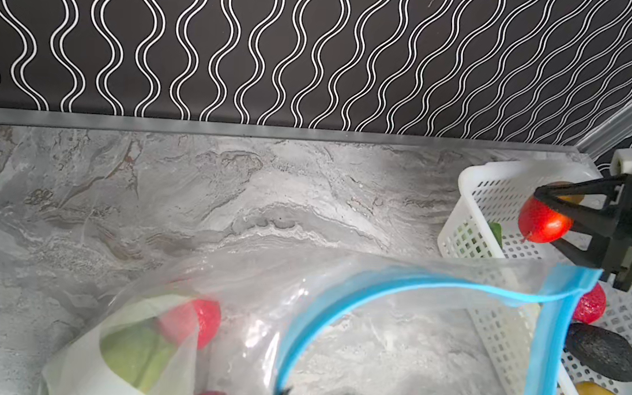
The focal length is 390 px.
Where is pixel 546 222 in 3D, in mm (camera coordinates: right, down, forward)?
(235, 25, 424)

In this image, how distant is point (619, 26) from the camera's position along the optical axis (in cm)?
61.8

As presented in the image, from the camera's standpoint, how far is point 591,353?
49.2 centimetres

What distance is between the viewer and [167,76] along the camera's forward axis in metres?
0.453

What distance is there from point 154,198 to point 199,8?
0.193 meters

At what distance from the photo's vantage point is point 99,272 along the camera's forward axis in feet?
1.132

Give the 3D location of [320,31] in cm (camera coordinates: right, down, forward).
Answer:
(0.3, -18.5, 47.2)

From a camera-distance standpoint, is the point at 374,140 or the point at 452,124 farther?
the point at 452,124

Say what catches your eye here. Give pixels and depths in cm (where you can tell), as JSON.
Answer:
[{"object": "small orange-red toy fruit", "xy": [544, 224], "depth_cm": 42.4}, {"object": "pale green toy cabbage", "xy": [134, 362]}, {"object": "thin light-blue zipper", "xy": [394, 285]}]

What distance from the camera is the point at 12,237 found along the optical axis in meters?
0.329

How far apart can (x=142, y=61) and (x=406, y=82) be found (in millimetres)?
360

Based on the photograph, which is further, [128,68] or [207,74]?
[207,74]

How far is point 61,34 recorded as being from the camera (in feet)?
1.235

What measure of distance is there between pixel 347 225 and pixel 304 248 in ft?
0.248

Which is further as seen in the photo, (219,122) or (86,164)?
(219,122)

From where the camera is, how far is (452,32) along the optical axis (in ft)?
1.751

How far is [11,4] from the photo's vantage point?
0.340 m

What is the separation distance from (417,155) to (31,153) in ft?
1.686
